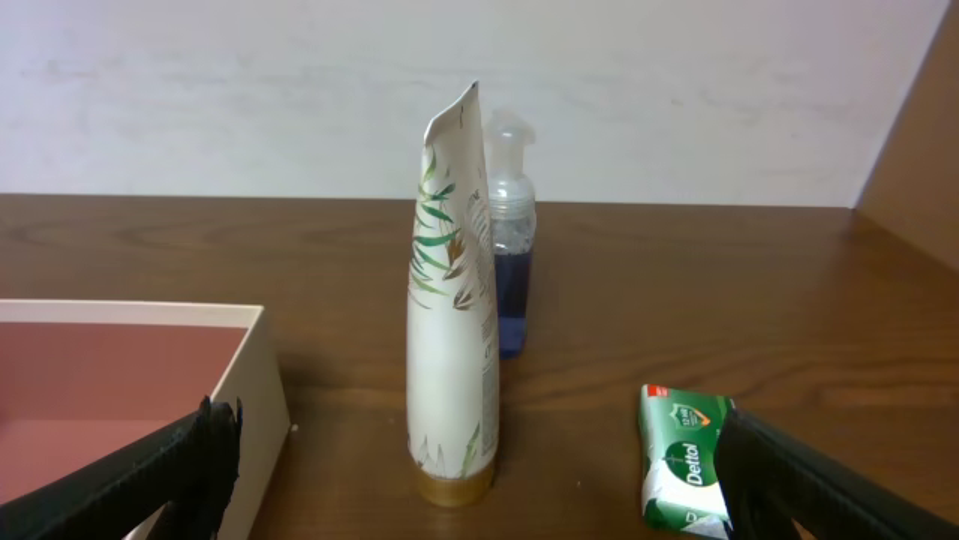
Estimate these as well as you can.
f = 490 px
**Splitting the image with a vertical line between the white tube and the green soap packet seen at (688, 479), is the green soap packet seen at (688, 479) in the right or left part?**
Right

**Which side of the frame, left or right, would you cut away to lose the white tube while keeping the green soap packet seen at (688, 479)?**
Left

**Suppose a haze effect is added that grows stronger toward the top of the picture; which of the green soap packet seen at (688, 479) or the pump bottle seen at (510, 285) looks hazier?**
The pump bottle

**If a lamp at the camera lit two equally pale objects, which would get less light, the pump bottle seen at (510, 285) or the white tube?**
The pump bottle

